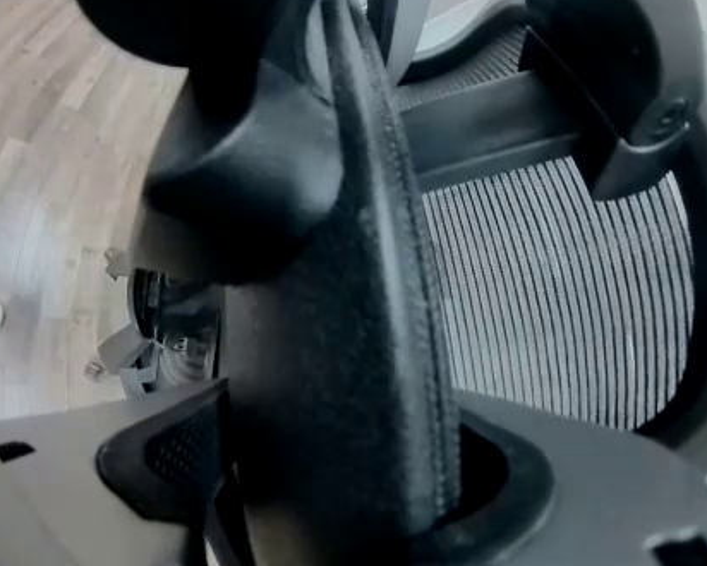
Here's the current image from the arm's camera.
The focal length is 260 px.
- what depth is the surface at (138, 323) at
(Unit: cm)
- roughly 24.2 centimeters
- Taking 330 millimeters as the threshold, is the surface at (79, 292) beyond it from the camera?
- yes
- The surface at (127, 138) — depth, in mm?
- roughly 689 millimeters
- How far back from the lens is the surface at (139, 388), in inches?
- roughly 12.9 inches
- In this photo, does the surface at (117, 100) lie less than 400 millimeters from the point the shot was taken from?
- no
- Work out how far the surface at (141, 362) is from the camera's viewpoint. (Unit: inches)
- roughly 12.6 inches
